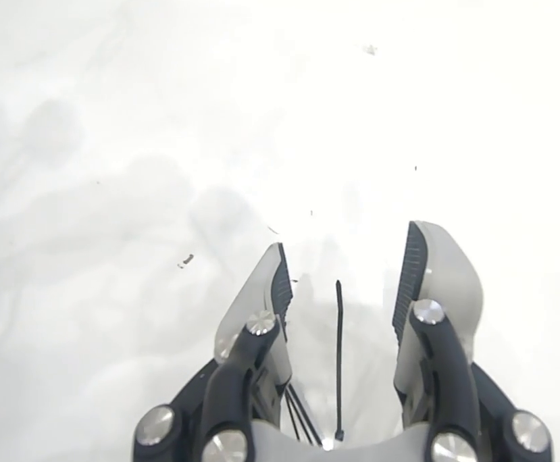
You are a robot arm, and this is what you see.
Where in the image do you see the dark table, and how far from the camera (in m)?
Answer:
I can't see the dark table here.
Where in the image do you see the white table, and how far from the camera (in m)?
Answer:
(525, 111), 0.18 m
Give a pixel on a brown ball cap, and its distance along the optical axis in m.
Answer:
I can't spot any brown ball cap.
